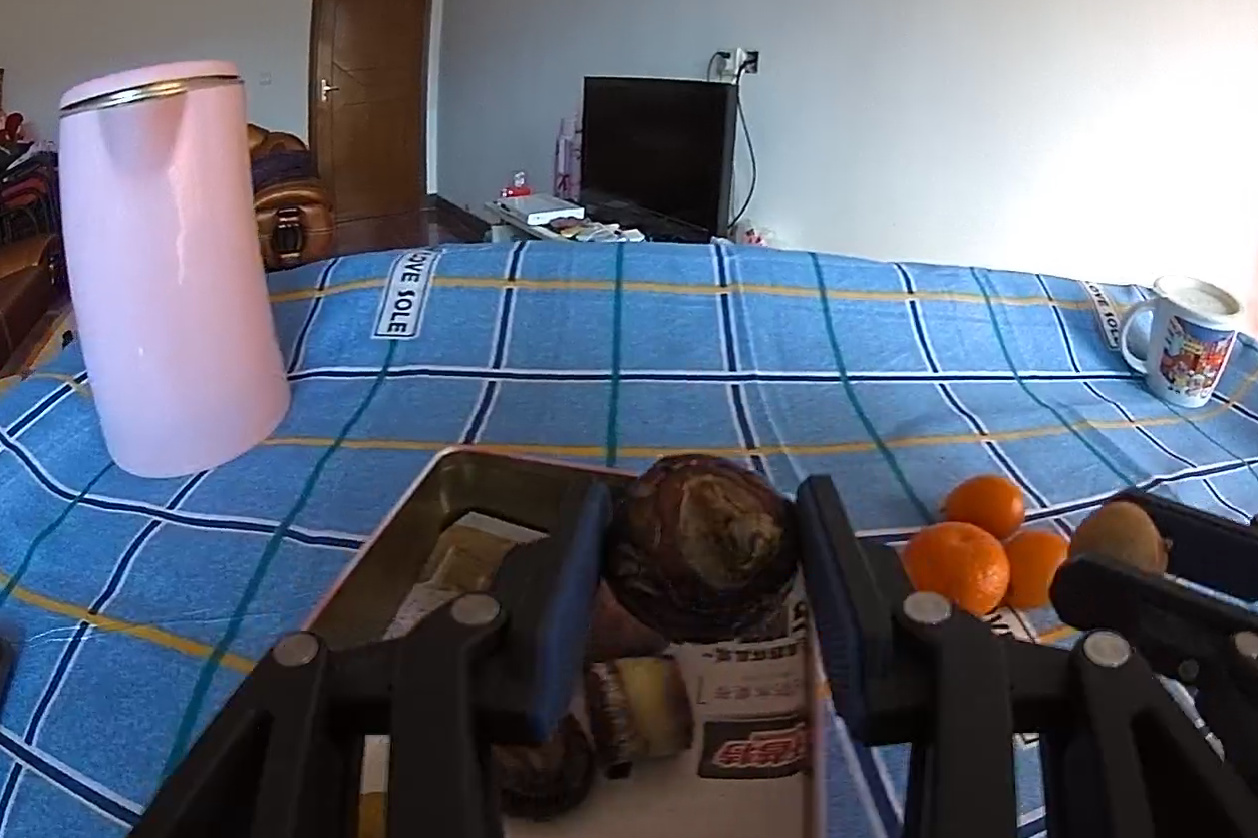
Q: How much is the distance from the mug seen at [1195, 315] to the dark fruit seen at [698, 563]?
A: 50.5 centimeters
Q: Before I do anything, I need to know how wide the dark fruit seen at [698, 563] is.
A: 3.4 centimeters
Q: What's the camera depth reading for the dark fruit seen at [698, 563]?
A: 10.3 centimeters
